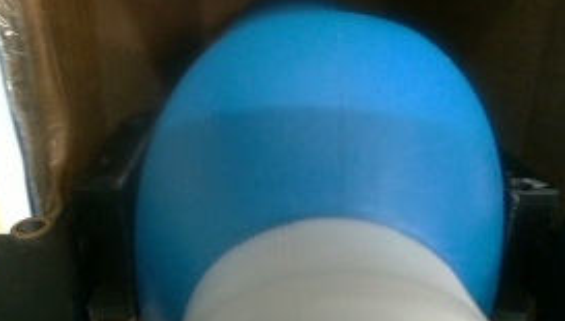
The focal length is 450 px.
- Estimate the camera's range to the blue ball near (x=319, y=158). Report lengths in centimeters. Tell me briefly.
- That's 6.6 cm.
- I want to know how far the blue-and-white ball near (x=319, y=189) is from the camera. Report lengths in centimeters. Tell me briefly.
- Approximately 6.5 cm.
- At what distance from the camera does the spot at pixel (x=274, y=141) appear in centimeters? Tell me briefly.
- It's about 6.6 cm away.
